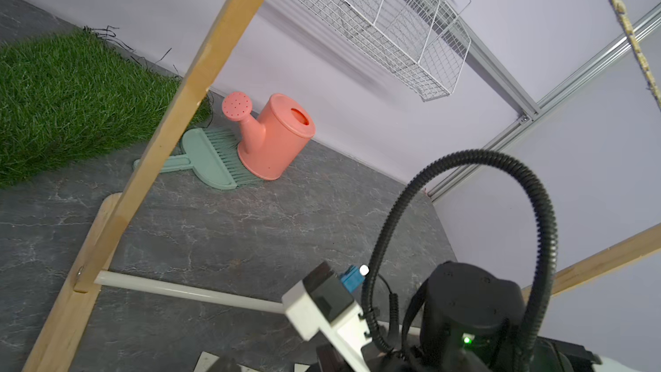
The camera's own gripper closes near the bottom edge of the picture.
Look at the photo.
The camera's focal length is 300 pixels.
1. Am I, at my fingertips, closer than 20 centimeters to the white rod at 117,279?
no
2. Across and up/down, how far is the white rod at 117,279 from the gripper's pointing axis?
left: 23.8 centimeters and down: 12.6 centimeters
